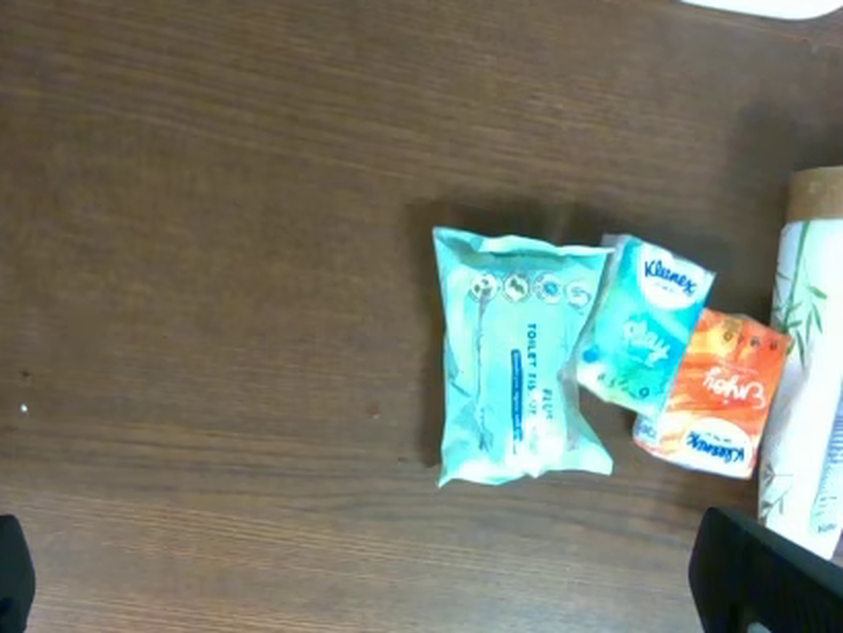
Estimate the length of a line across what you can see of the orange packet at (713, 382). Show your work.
Physical size ≈ 7.6 cm
Opposite edges: (688, 467), (733, 317)
Size in pixels = sqrt((733 - 688)^2 + (467 - 317)^2) = 157 px
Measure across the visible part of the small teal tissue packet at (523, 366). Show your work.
Physical size ≈ 11.1 cm
Opposite edges: (520, 238), (526, 475)
Size in pixels = sqrt((526 - 520)^2 + (475 - 238)^2) = 237 px
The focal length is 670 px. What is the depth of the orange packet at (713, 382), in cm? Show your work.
Depth = focal length * physical size / size in pixels = 670 * 7.6 / 157 = 32.4 cm
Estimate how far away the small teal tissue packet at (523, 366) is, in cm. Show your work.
Depth = focal length * physical size / size in pixels = 670 * 11.1 / 237 = 31.4 cm
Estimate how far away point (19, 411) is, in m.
0.31
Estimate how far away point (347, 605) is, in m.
0.33
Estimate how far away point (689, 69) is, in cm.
34.3
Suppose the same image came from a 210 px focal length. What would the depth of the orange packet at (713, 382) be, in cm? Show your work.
Depth = focal length * physical size / size in pixels = 210 * 7.6 / 157 = 10.2 cm
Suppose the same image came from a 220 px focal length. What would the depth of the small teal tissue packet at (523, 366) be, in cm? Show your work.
Depth = focal length * physical size / size in pixels = 220 * 11.1 / 237 = 10.3 cm
